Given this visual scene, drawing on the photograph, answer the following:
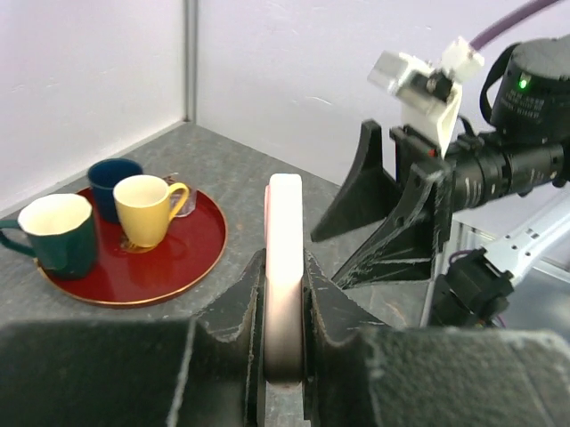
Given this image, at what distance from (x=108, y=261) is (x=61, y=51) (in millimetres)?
378

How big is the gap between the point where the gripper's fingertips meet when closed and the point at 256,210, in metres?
0.581

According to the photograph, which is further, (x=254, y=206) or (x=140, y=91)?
(x=140, y=91)

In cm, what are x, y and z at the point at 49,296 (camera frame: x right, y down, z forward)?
(-34.7, 11.8, 49.8)

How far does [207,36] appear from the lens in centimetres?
83.8

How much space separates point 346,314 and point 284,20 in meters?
0.795

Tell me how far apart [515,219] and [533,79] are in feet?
2.116

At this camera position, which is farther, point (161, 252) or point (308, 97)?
point (308, 97)

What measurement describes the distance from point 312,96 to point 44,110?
0.532 m

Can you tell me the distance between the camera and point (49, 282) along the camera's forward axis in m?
0.488

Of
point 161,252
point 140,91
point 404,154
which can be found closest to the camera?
point 404,154

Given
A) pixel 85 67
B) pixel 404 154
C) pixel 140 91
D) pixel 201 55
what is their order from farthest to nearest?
pixel 201 55 > pixel 140 91 > pixel 85 67 > pixel 404 154

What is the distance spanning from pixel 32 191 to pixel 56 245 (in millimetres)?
290

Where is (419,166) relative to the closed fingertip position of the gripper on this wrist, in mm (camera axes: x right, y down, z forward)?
(88, -51, 83)

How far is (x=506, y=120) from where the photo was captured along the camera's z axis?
0.255m

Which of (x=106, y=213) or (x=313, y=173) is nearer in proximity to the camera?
(x=106, y=213)

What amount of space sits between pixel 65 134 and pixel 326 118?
54.7 cm

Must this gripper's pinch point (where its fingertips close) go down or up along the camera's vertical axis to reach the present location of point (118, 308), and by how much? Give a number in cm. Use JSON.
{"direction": "down", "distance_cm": 11.6}

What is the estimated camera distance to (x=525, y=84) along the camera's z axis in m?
0.229

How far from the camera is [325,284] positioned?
4.11 inches

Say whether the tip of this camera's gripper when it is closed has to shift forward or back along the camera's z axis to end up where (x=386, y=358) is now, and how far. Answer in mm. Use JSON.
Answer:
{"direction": "back", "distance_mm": 116}

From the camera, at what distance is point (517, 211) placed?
29.61 inches

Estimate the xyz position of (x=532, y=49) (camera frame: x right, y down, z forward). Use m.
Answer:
(0.165, -0.113, 0.235)

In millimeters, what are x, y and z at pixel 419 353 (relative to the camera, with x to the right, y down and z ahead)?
(12, 13, 33)

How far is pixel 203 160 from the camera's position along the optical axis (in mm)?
823

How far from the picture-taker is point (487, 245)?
0.507 metres

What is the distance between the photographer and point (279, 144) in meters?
0.910
